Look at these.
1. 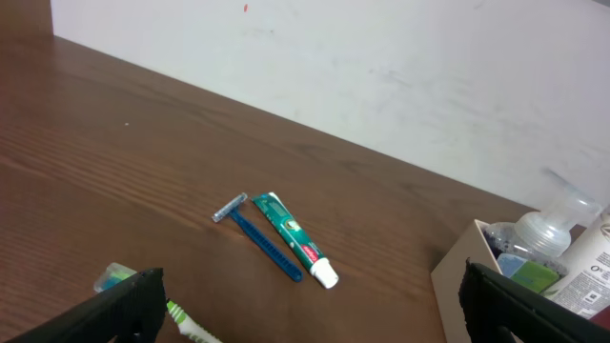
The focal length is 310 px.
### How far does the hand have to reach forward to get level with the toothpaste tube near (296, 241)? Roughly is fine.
189 mm

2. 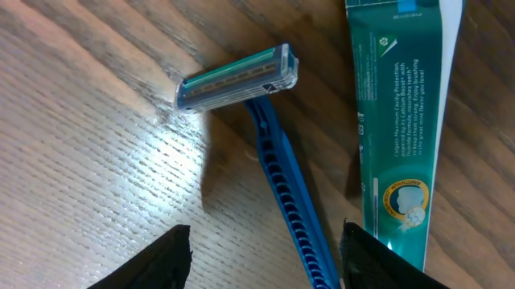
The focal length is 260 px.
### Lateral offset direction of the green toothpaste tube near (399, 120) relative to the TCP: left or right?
right

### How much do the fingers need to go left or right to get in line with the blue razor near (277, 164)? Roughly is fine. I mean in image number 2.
right: 7 mm

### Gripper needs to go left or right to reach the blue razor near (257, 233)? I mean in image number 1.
left

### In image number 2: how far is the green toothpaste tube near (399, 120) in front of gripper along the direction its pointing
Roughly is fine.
6 mm

